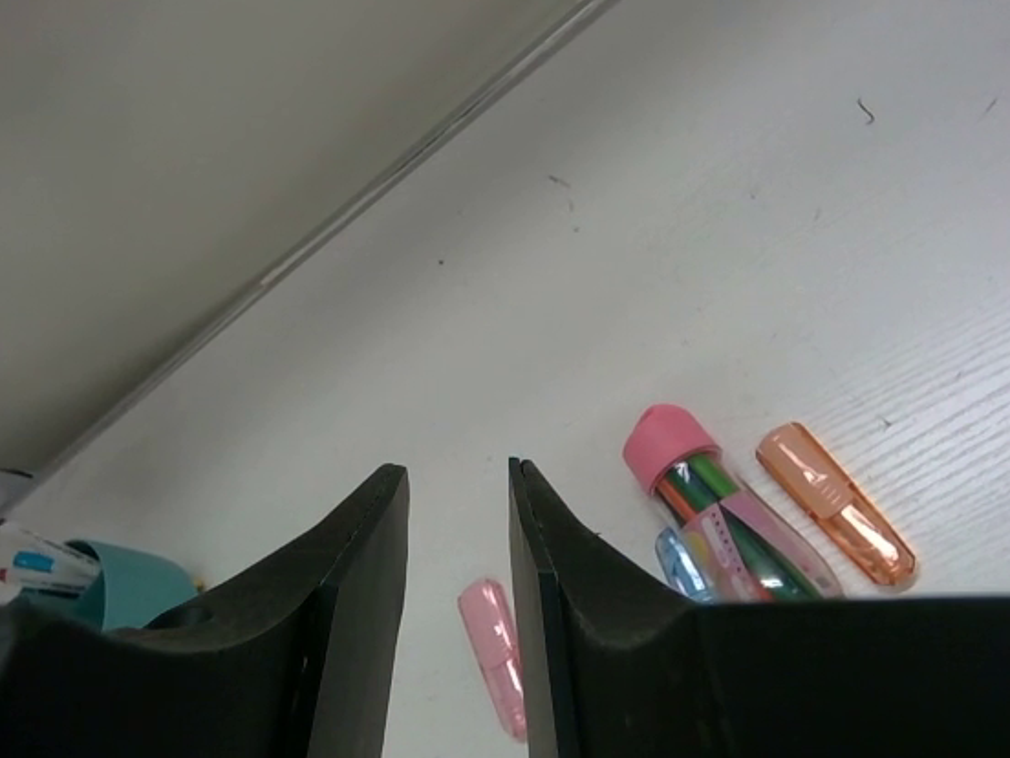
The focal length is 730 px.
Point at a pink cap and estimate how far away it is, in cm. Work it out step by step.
Pixel: (668, 434)
Edge pixels: (628, 463), (697, 421)
Span in pixels = sqrt((697 - 628)^2 + (463 - 421)^2) = 81 px
Actual span: about 3.9 cm
Depth = focal length * actual span / span in pixels = 730 * 3.9 / 81 = 35.1 cm
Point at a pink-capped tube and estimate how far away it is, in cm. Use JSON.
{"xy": [489, 625], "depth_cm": 40.3}
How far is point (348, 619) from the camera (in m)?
0.086
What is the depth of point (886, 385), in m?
0.337
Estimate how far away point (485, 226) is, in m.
0.541
